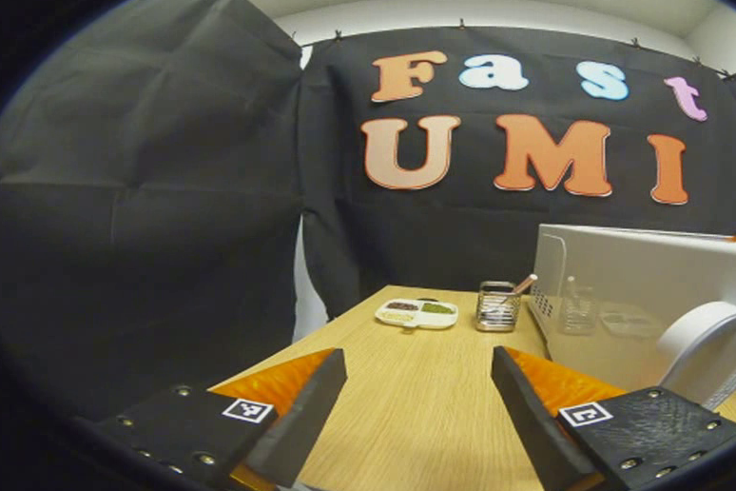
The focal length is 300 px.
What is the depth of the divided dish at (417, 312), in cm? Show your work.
Physical size ≈ 17.4 cm
Edge pixels: (376, 312), (458, 315)
Apparent size = √((458 - 376)² + (315 - 312)²) = 82 px
Depth = focal length × physical size / apparent size = 300 × 17.4 / 82 = 63.7 cm
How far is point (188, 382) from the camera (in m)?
0.568
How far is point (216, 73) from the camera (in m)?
0.665
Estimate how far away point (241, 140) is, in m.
0.808
